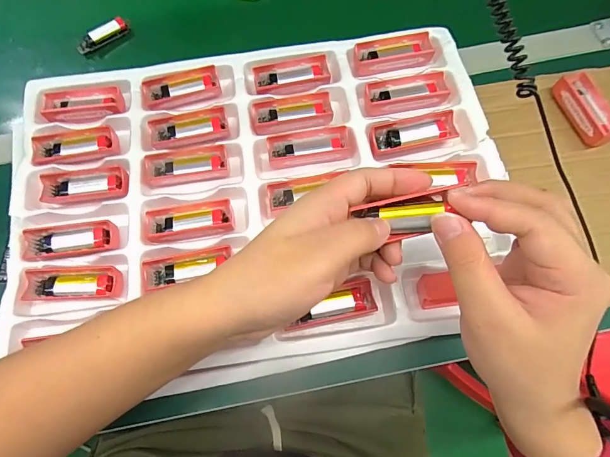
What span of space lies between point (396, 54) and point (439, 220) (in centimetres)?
26.1

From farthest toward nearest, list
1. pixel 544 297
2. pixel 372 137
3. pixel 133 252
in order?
pixel 372 137
pixel 133 252
pixel 544 297

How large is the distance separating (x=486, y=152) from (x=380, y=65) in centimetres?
14.5

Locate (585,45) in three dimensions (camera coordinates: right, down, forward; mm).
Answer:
(342, -224, 486)

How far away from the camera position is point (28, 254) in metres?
0.33

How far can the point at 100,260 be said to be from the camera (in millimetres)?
333

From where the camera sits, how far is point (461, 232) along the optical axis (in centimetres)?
22.0

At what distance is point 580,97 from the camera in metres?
0.41

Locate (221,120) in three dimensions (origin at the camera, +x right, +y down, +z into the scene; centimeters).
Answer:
(-8.7, -11.2, 38.6)

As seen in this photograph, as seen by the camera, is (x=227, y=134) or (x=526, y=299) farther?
(x=227, y=134)

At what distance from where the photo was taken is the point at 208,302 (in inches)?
8.31

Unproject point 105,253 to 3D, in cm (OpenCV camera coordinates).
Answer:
(-18.3, 2.3, 33.6)

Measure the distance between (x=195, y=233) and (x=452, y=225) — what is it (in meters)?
0.22

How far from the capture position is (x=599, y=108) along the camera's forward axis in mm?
415

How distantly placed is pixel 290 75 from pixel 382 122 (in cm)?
11.2

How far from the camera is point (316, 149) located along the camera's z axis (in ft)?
1.21

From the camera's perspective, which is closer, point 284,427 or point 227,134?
point 227,134

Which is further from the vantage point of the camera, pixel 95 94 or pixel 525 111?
pixel 525 111

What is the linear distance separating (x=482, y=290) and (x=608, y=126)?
32.1 cm

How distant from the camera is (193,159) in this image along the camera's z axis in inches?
14.43

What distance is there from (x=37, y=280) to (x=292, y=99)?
29.5cm

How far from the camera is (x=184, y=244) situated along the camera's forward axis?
1.109 ft

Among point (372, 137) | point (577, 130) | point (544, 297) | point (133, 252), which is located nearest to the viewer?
point (544, 297)
